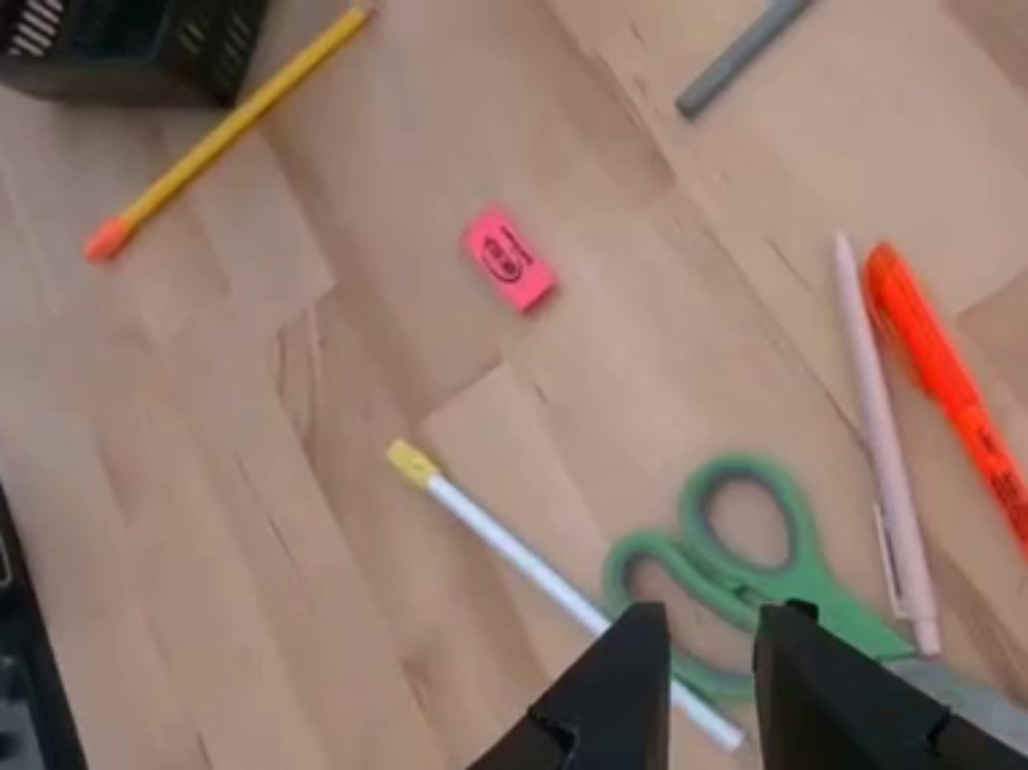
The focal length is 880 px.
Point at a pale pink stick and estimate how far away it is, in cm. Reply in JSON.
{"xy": [916, 594], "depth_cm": 27.2}
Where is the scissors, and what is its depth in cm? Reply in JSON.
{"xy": [726, 578], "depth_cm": 28.8}
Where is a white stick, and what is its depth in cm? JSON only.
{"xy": [414, 465], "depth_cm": 33.3}
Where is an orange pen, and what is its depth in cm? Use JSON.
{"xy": [903, 317], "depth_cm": 28.7}
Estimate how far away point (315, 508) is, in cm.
35.2
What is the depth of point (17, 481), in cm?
40.7
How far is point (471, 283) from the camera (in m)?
0.349
